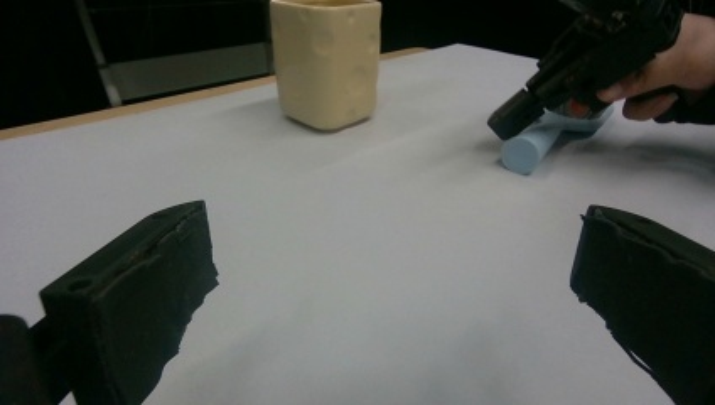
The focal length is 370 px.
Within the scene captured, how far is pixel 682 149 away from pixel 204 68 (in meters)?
1.988

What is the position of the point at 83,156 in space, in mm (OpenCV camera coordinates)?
(-239, -41, 317)

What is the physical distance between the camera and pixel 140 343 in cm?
6.4

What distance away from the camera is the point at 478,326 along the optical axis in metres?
0.179

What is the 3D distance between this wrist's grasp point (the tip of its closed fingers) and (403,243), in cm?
11.9

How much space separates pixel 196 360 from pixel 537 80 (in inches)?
12.18

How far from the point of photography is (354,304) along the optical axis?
18.8 cm

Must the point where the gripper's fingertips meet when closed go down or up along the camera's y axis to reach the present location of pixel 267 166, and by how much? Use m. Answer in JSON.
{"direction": "up", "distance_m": 0.038}

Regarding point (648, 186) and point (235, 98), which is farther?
point (235, 98)

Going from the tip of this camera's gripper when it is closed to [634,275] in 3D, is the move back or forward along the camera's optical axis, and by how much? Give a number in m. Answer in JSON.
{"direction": "back", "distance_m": 0.039}

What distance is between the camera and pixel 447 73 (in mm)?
560

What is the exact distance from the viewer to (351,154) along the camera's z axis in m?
0.328

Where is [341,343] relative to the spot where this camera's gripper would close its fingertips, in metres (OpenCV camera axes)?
(-0.017, 0.058, 0.056)

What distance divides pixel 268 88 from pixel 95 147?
21.9cm

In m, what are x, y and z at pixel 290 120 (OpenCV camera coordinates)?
(-0.072, -0.088, 0.392)

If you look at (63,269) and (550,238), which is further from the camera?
(550,238)

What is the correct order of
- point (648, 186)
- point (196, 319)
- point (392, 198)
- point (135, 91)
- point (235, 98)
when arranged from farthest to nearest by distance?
point (135, 91) → point (235, 98) → point (648, 186) → point (392, 198) → point (196, 319)

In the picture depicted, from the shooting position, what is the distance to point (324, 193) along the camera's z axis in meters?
0.275

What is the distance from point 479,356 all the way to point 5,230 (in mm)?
293

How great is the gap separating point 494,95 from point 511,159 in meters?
0.206

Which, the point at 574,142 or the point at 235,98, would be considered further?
the point at 235,98

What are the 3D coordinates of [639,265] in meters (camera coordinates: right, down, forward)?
(0.056, 0.013, 0.073)

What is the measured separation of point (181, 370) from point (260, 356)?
0.034 m

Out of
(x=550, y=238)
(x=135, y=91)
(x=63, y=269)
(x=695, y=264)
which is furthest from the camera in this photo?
(x=135, y=91)

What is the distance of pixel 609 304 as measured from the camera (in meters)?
0.081

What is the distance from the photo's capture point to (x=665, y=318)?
6.8cm

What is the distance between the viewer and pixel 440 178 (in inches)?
11.69
